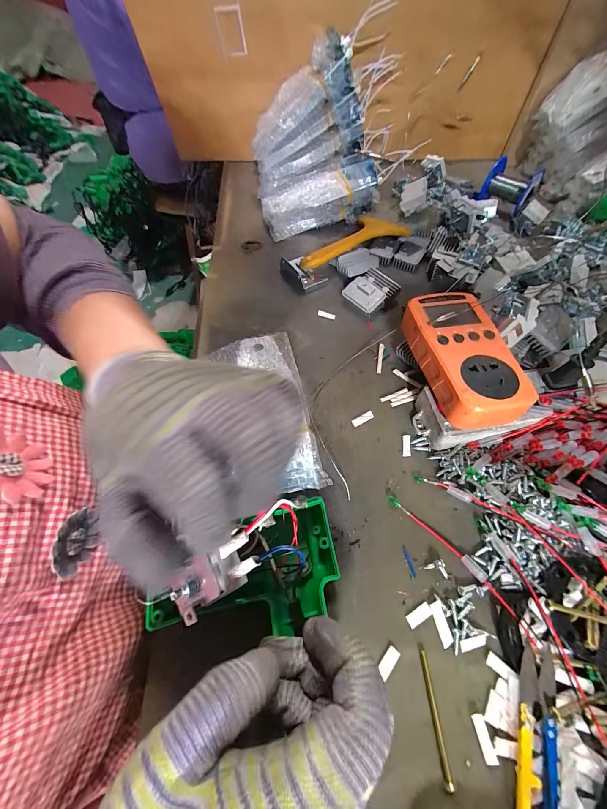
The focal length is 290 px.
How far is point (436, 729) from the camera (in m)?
0.170
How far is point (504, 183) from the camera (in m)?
0.426
